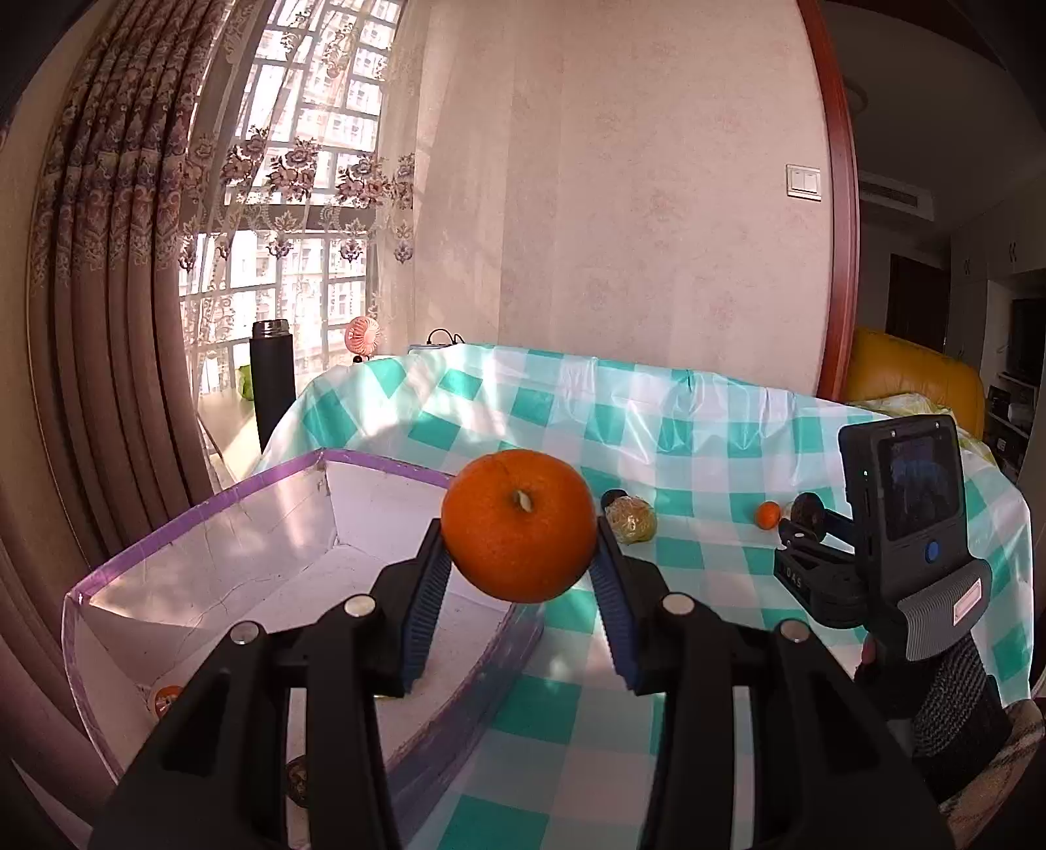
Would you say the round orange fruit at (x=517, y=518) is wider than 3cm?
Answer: yes
